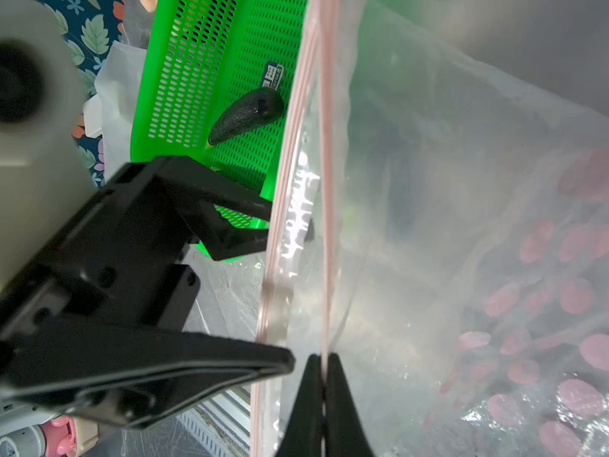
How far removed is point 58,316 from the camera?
0.312ft

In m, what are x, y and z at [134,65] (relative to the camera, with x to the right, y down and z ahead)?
(-0.325, -0.291, 0.499)

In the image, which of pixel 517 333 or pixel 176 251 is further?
pixel 517 333

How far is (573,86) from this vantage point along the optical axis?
19.9 centimetres

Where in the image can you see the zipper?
(324, 178)

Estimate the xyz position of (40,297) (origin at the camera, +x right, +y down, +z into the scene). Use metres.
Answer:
(-0.093, 0.023, 0.095)

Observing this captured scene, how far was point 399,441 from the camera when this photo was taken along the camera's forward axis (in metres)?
0.29

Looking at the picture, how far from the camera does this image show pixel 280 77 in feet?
1.16

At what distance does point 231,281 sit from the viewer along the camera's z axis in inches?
16.80

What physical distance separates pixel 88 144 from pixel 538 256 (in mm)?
865

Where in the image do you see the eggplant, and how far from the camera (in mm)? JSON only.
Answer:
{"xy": [246, 114], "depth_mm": 334}

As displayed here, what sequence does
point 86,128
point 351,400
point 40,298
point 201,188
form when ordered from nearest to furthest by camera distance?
point 351,400 < point 40,298 < point 201,188 < point 86,128

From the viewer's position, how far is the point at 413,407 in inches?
10.93

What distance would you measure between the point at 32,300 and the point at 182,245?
0.06 m

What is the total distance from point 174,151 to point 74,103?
37.0cm

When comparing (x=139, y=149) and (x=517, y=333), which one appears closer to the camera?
(x=517, y=333)

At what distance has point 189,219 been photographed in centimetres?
14.1

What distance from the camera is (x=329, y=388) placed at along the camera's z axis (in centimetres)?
7.2

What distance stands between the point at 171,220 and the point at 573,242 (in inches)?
11.53
